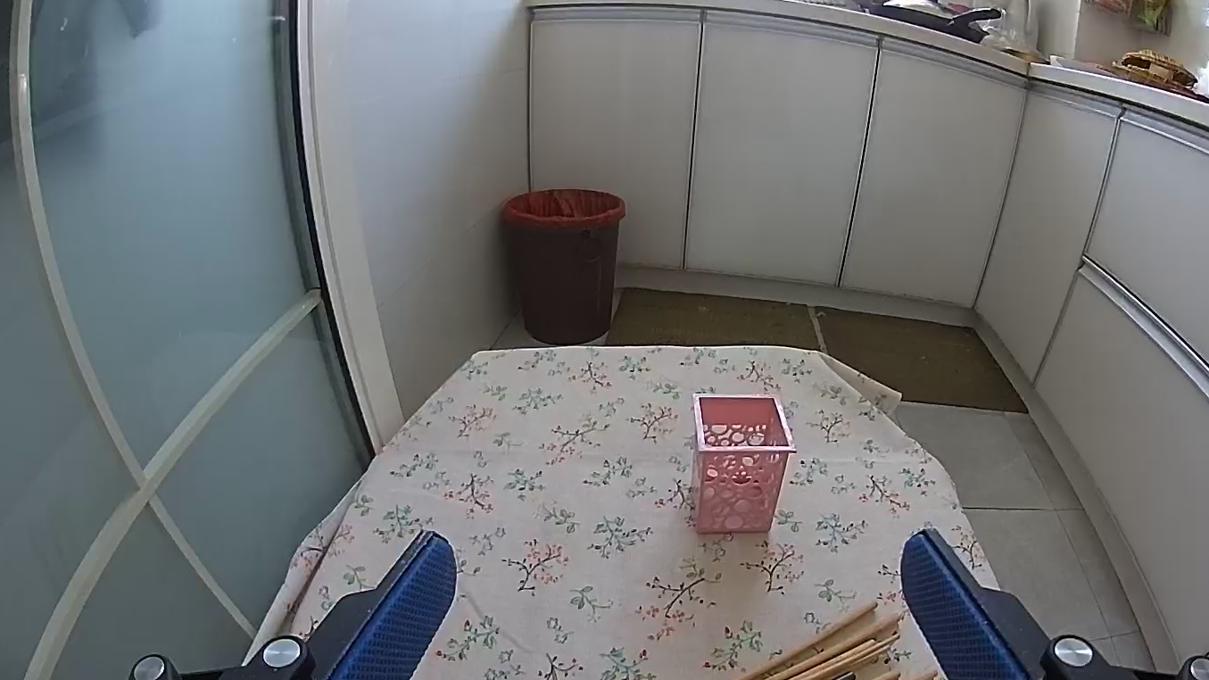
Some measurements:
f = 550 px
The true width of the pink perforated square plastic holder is 7.5 cm.
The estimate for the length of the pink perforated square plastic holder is 12.2 cm.
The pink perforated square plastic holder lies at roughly 42.9 cm from the camera.
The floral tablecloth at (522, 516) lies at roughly 47.6 cm from the camera.
